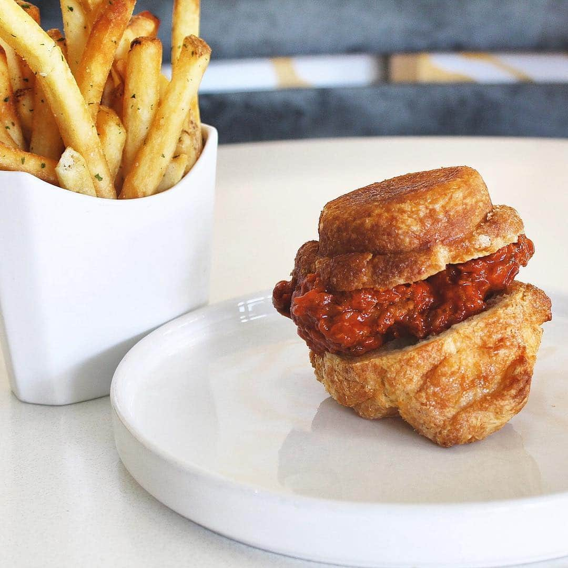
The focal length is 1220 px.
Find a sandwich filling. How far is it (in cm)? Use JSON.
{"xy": [397, 303], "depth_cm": 44.7}
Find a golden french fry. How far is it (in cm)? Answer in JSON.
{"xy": [168, 121], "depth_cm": 49.4}
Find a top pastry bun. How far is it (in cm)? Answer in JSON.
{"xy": [407, 229], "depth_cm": 43.5}
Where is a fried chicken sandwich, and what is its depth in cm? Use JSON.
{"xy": [420, 305], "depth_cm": 44.7}
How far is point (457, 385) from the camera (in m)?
0.442
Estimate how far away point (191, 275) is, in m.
0.536
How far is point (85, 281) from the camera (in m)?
0.489
